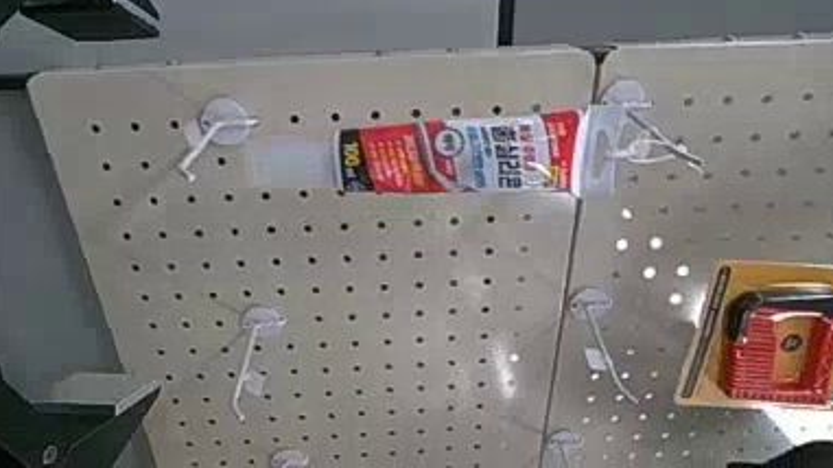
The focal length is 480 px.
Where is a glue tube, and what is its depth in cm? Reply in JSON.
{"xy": [530, 151], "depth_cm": 24.9}
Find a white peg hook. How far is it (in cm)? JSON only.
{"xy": [221, 127], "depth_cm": 33.7}
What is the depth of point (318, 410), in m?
0.453
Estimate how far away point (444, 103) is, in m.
0.337
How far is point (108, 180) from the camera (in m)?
0.354
